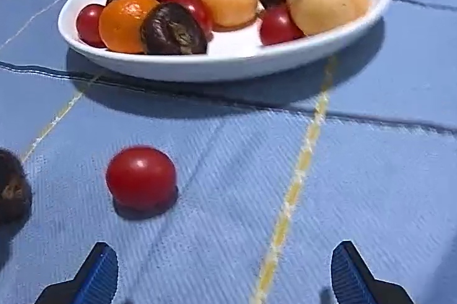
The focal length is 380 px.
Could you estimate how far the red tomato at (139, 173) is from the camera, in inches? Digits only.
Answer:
6.2
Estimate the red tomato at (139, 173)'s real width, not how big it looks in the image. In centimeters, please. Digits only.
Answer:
3.1
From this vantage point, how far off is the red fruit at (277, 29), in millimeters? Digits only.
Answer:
219
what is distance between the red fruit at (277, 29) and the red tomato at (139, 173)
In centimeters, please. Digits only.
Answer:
12.3
